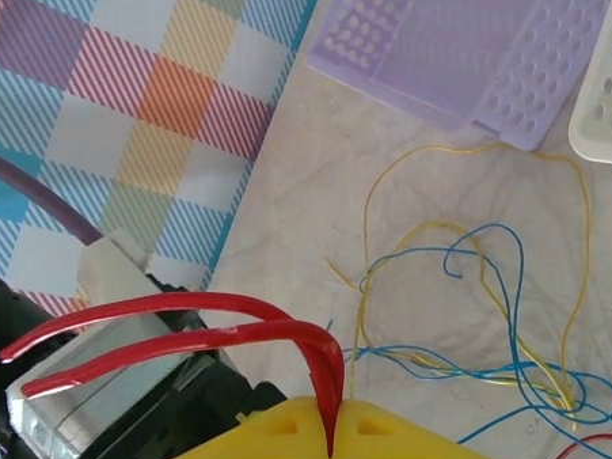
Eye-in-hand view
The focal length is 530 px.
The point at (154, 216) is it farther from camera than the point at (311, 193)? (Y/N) Y
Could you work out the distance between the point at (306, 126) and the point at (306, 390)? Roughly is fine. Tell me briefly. It's about 316 mm.
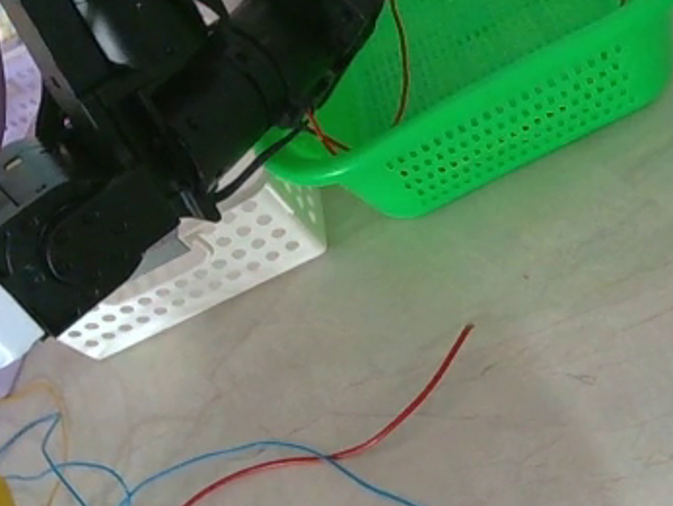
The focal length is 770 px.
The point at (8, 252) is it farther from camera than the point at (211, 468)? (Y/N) N
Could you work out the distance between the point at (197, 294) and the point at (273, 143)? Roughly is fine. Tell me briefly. It's about 146 mm.
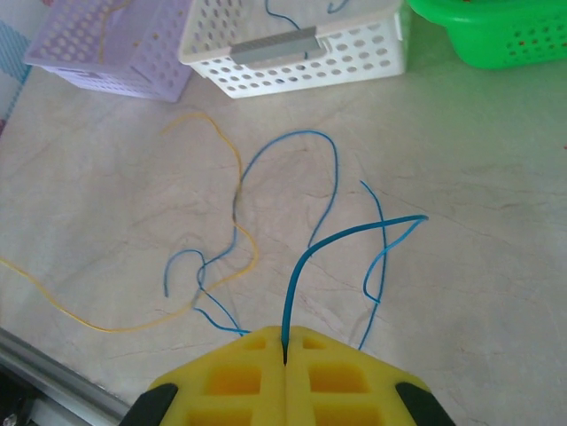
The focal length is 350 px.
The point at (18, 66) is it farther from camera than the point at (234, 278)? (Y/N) Y
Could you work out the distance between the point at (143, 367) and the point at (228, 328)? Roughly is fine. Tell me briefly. It's about 105 mm.
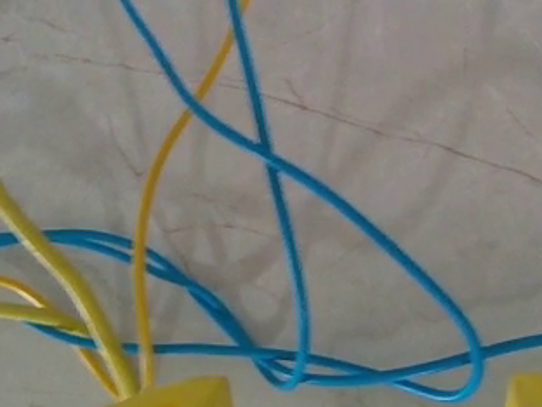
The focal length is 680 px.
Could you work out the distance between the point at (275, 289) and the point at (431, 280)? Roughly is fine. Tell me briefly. It's about 32 mm.
